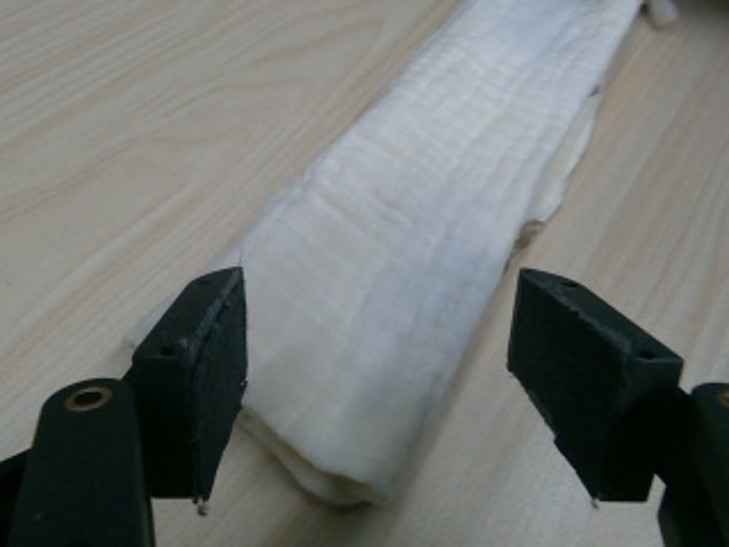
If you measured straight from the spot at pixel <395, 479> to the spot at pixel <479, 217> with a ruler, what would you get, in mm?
They're about 93 millimeters apart.
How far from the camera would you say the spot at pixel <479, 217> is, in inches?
Roughly 6.9 inches from the viewpoint.
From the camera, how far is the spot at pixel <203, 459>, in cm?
7.1 centimeters from the camera.
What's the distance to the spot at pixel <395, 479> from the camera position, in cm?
Around 12.8 centimeters.
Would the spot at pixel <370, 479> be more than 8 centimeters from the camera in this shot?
yes
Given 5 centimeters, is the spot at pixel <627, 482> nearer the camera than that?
no
